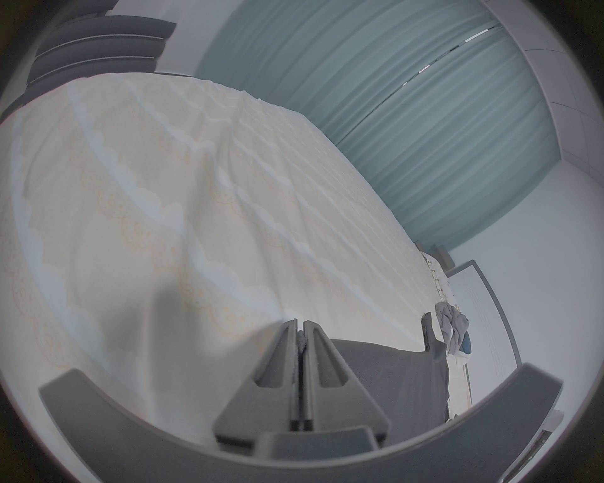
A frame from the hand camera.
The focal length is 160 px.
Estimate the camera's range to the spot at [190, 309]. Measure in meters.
0.071 meters.

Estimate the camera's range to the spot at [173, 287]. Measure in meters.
0.070 meters.

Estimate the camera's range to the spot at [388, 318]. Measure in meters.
0.215 meters.

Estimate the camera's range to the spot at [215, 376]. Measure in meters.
0.061 meters.

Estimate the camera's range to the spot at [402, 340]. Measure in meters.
0.214 meters.

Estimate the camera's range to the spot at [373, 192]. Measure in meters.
0.933 meters.

